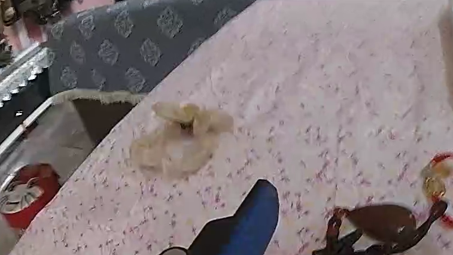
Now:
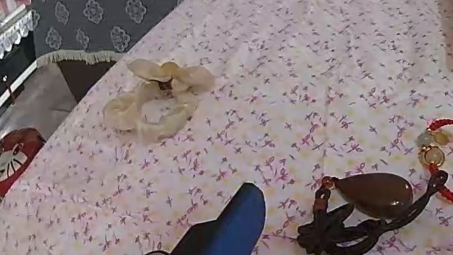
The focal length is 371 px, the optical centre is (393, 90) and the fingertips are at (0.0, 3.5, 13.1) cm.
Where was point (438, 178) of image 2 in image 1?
[439, 206]
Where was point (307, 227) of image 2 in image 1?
[320, 251]
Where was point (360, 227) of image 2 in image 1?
[368, 251]
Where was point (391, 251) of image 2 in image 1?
out of view
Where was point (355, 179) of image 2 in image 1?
[364, 209]
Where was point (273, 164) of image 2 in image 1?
[289, 197]
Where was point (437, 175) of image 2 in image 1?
[438, 204]
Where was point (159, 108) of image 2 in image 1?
[182, 147]
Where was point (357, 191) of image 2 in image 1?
[366, 220]
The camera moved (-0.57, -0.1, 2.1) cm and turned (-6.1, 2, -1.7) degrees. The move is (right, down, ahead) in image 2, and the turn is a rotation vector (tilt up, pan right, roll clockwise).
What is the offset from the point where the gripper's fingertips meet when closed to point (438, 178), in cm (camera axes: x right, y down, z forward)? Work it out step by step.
Match in image 1: (439, 206)
Lens distortion: small
Corrected for the turn = (439, 206) rotated by (6.1, -2, 1.7) degrees = (422, 165)
Parallax in x = 422 - 438 = -16 px
Pixels from centre = 422 - 393 = 29 px
Depth = (focal length × move right - pixels from centre × move ahead) / parallax = (371 × (-0.57) - 29 × 2.1) / (-16) = (-211.47 - 60.9) / (-16) = -272.37 / (-16) = 17.0 cm
Right of the camera = (x - centre x) × depth / focal length = (438 - 393) × 17.0 / 371 = 2.1 cm
Down from the camera = (y - centre y) × depth / focal length = (178 - 90) × 17.0 / 371 = 4.0 cm
Offset = (right, down, depth) - fingertips = (2.1, 4.0, 17.0) - (0.0, 3.5, 13.1) = (2.1, 0.5, 3.9) cm
Between the fingers? no
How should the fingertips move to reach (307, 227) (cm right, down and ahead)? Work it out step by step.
Match in image 1: (320, 251)
Lens distortion: too large to triangulate
Depth by eye ≈ 15.6 cm
Right of the camera ≈ -3.9 cm
Down from the camera ≈ 6.2 cm
Offset = (right, down, depth) - fingertips = (-3.9, 6.2, 15.6) - (0.0, 3.5, 13.1) = (-3.9, 2.7, 2.5) cm
Between the fingers? no
